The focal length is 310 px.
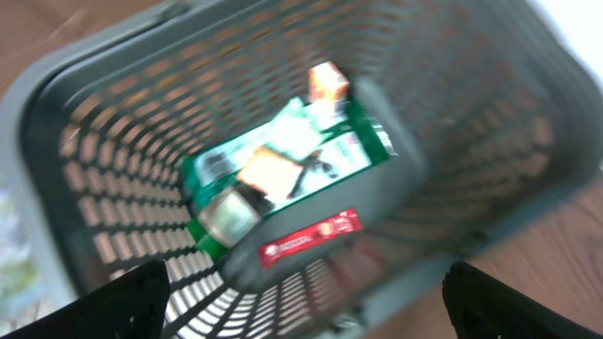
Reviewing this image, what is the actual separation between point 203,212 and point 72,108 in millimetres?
196

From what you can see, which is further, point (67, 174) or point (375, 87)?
point (375, 87)

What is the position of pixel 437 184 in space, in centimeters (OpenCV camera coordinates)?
(19.5, 2.1, 44.6)

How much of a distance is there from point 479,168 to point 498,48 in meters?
0.139

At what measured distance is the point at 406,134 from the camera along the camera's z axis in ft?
1.601

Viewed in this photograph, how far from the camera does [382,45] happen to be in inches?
16.51

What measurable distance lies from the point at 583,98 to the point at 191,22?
331 mm

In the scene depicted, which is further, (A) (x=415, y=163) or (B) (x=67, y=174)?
(A) (x=415, y=163)

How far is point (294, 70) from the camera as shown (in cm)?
39.2

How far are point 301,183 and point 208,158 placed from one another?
0.480 feet

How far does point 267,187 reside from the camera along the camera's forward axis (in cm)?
42.6

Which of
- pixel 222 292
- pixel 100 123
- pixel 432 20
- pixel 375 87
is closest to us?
pixel 100 123

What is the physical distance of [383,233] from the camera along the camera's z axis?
0.393 metres

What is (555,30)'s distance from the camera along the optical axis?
10.09 inches

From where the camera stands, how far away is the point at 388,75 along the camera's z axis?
0.461 meters

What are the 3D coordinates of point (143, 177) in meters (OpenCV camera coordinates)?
(-0.185, 0.009, 0.352)

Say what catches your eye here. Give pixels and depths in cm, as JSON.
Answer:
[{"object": "basket", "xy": [471, 122], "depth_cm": 36.5}, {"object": "green packet", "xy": [358, 155], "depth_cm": 48.1}]

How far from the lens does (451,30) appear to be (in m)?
0.329
